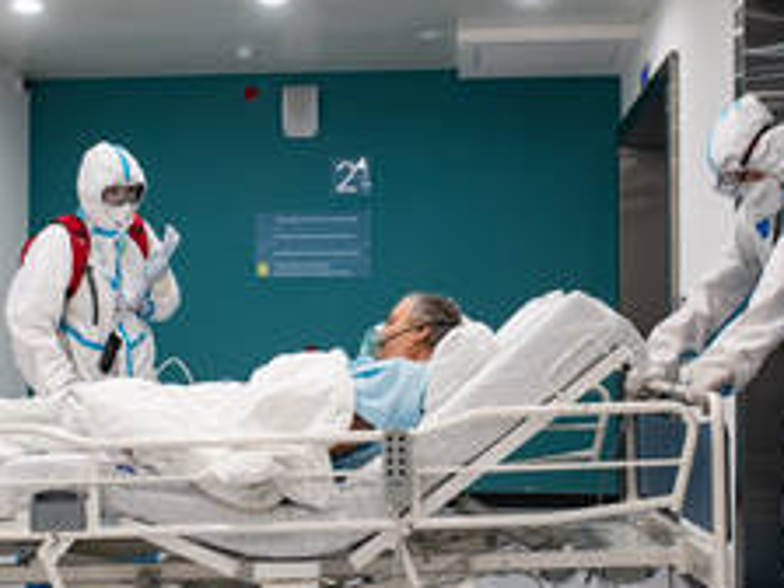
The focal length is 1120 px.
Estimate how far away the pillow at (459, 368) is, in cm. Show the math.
Endpoints: (424, 403), (495, 332)
Real size ≈ 22.6 cm
Apparent size = √((495 - 424)² + (403 - 332)²) = 100 px
Depth = focal length · real size / apparent size = 1120 · 22.6 / 100 = 253.1 cm
